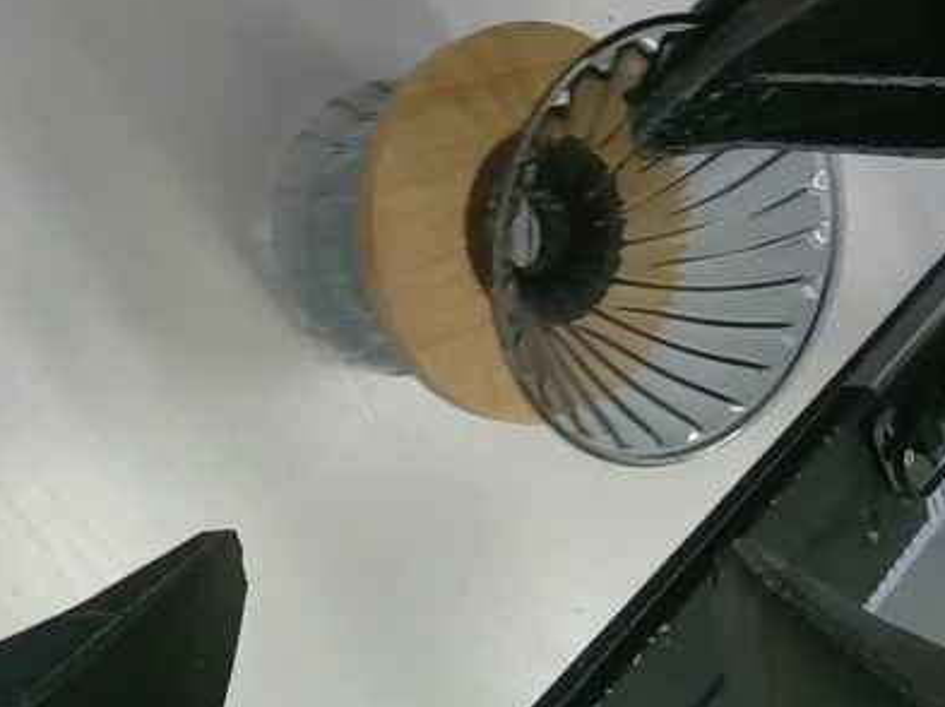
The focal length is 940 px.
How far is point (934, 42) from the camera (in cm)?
20.2
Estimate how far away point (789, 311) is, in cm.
26.8
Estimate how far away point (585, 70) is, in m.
0.22
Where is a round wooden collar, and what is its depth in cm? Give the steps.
Position in the image: (467, 99)
Edge pixels: (438, 392), (487, 30)
Size in the image = sqrt((487 - 438)**2 + (392 - 30)**2) = 365 px
Physical size ~ 10.2 cm
Depth = focal length * physical size / size in the image = 940 * 10.2 / 365 = 26.3 cm
